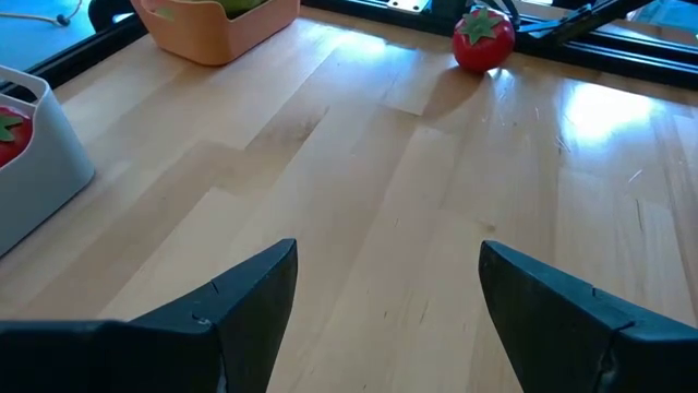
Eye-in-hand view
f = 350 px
the surface at x=163, y=146 depth value:
339mm
the surface at x=4, y=156 depth value:
254mm
the surface at x=171, y=21 depth value:
381mm
the surface at x=469, y=202 depth value:
308mm
the surface at x=295, y=182 depth value:
315mm
the surface at x=434, y=337 depth value:
234mm
the surface at x=47, y=152 / the surface at x=434, y=337 distance:
309mm
